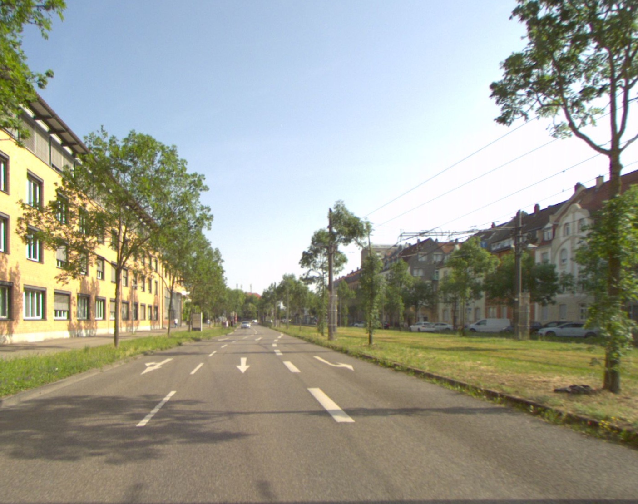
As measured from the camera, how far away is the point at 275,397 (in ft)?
27.3

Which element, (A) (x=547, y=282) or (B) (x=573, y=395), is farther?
(A) (x=547, y=282)

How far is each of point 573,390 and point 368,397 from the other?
11.0 feet

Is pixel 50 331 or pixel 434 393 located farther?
pixel 50 331

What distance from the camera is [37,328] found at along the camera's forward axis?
70.5 ft

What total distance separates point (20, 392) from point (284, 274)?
51468 mm

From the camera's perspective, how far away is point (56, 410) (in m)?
6.71

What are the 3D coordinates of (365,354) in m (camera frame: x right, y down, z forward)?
(1.67, 3.95, 15.98)

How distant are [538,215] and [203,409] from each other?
6925 centimetres

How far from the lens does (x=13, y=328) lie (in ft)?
62.6

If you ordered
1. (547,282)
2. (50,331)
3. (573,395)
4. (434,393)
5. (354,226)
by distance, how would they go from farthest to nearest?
(547,282) → (50,331) → (354,226) → (434,393) → (573,395)

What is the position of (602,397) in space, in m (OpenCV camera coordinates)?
(4.37, 2.35, 7.22)

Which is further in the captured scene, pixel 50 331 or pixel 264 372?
pixel 50 331

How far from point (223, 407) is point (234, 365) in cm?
701

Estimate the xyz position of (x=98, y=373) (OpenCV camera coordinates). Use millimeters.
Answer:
(-6798, 3650, 11327)

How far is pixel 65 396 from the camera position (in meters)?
8.13

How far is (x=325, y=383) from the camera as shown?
10064 mm

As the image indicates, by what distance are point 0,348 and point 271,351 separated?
42.8 ft

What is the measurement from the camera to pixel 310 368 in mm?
13259

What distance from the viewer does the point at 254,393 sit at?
8.75 m

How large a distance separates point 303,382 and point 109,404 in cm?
472

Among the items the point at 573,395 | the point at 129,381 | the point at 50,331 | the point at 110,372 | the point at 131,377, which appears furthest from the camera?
the point at 50,331

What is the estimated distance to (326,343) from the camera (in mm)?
23027
